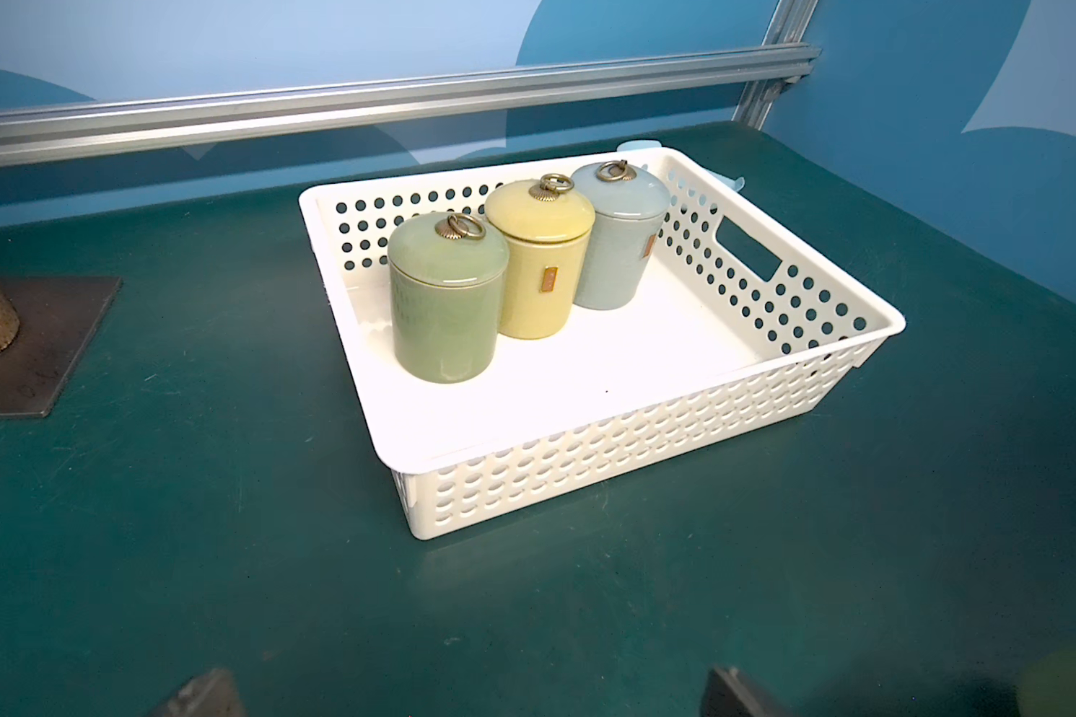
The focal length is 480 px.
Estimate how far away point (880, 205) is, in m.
0.570
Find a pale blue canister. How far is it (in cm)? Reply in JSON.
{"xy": [628, 197], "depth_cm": 35.0}
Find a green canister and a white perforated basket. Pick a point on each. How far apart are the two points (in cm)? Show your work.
Green canister: at (449, 257), depth: about 29.6 cm
White perforated basket: at (680, 338), depth: about 39.4 cm
Gap across the image: about 18.7 cm
Depth gap = 39.4 - 29.6 = 9.8 cm
Total distance = sqrt(gap across the image^2 + depth gap^2) = sqrt(18.7^2 + 9.8^2) = 21.1 cm
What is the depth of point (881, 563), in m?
0.283
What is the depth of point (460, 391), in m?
0.340
